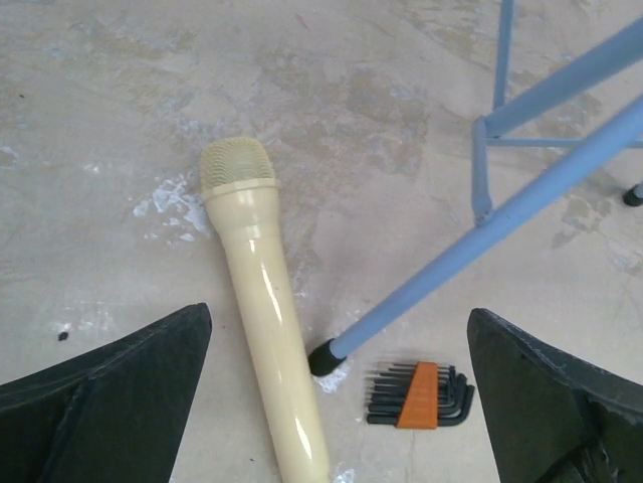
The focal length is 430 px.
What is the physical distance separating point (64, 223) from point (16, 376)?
8.8cm

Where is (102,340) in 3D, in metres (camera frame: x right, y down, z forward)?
(-0.128, 0.059, 0.267)

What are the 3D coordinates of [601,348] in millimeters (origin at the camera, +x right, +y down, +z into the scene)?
(261, 100, 379)

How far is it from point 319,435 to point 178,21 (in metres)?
0.291

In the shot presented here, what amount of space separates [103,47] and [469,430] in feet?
1.231

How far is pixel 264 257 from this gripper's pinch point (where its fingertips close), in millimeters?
123

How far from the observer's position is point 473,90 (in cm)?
37.6

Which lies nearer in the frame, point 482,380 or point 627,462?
point 627,462

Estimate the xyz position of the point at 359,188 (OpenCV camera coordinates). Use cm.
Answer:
(2.9, -4.0, 33.0)

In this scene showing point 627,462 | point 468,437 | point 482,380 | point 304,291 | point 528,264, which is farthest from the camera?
point 528,264

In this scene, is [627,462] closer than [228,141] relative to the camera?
Yes

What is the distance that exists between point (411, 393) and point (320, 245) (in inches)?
4.87

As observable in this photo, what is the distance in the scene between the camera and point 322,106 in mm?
330

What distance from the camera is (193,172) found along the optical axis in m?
0.295

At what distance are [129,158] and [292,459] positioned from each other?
8.34 inches

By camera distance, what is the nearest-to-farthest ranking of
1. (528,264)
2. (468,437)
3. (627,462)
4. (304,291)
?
(627,462) < (304,291) < (468,437) < (528,264)

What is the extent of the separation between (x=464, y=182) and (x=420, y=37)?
131 millimetres

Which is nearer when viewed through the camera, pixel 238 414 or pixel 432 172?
pixel 238 414

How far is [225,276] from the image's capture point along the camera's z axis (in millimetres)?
291

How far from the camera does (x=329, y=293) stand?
311 millimetres

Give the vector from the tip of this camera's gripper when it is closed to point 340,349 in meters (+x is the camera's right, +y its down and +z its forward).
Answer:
(0.006, 0.043, 0.126)

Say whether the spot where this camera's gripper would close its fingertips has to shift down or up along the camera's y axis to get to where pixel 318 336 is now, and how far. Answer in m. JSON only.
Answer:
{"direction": "down", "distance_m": 0.041}

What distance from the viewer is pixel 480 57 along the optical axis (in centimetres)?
38.3

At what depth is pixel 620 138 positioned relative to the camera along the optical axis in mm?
166

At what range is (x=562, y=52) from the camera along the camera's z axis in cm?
41.6

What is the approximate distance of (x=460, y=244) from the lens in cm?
21.4

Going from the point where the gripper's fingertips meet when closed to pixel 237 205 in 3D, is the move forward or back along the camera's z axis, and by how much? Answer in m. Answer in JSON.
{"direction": "forward", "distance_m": 0.108}
